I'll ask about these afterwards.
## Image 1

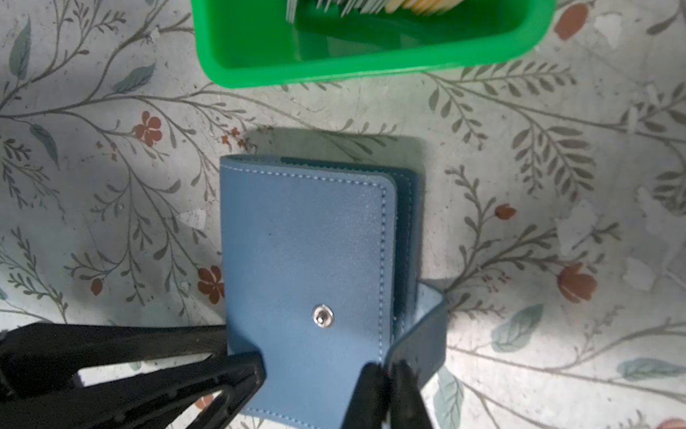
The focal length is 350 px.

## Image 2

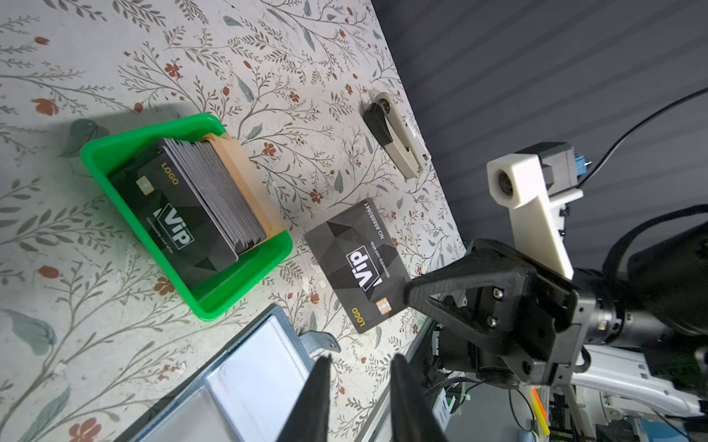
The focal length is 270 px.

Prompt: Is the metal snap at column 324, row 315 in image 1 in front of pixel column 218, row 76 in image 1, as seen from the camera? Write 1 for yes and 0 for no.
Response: 0

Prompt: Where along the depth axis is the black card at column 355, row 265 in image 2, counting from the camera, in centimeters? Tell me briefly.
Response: About 19.8 cm from the camera.

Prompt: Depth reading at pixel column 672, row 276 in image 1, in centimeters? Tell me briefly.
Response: 10.2 cm, roughly.

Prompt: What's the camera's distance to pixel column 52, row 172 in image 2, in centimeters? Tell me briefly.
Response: Maybe 18.5 cm.

